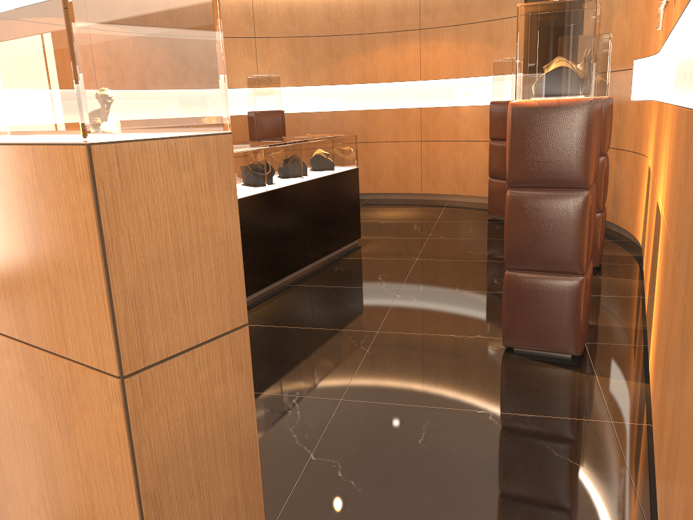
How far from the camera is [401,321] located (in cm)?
430

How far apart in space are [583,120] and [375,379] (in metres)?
1.80

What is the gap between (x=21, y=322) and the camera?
1557 mm

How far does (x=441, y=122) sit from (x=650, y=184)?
472cm

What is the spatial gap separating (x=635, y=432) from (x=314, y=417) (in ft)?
4.95

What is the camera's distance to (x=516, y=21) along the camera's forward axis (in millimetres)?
8132

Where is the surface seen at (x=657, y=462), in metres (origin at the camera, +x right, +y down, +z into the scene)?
(1.15, 0.75, 2.23)

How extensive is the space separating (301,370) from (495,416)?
46.1 inches

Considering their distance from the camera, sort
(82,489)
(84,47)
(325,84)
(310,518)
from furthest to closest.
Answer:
(325,84) → (310,518) → (82,489) → (84,47)

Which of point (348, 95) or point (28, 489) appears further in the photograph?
point (348, 95)

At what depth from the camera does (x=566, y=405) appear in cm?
302

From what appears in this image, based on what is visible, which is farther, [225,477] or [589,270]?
[589,270]

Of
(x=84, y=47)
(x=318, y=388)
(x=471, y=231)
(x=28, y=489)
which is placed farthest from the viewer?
(x=471, y=231)

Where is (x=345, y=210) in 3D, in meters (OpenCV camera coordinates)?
(-0.01, -0.53, 6.41)

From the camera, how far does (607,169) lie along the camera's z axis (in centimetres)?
516

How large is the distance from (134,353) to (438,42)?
28.2 ft

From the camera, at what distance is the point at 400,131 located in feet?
31.5

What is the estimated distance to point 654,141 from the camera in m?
4.75

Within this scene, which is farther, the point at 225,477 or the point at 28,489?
the point at 28,489

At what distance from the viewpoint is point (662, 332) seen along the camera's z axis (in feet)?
7.98

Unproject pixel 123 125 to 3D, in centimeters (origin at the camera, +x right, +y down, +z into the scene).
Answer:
(-47, -29, 128)

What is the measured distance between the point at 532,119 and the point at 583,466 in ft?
5.95

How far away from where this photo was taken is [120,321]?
4.33ft
